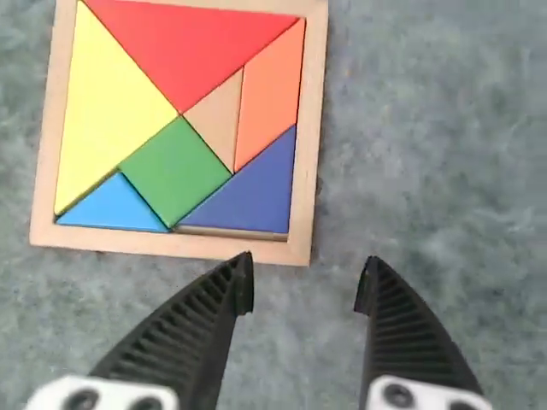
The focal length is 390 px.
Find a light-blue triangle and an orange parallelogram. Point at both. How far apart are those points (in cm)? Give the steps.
Light-blue triangle: pixel (115, 209), depth ≈ 16.8 cm
Orange parallelogram: pixel (269, 95), depth ≈ 17.2 cm
Offset across the image ≈ 8.3 cm
Depth offset = 17.2 - 16.8 = 0.4 cm
Total distance = √(offset across the image² + depth offset²) = √(8.3² + 0.4²) = 8.3 cm
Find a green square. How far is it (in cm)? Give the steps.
Position in the image: (175, 171)
Edges: (143, 197), (206, 145)
Span in pixels = √((206 - 143)² + (197 - 145)²) = 82 px
Real span ≈ 3.5 cm
Distance = focal length × real span / span in pixels = 390 × 3.5 / 82 = 16.6 cm
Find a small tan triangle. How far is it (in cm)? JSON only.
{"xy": [218, 115], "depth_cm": 17.1}
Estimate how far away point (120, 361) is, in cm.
8.1
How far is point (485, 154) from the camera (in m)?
0.179
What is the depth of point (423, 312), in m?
0.099
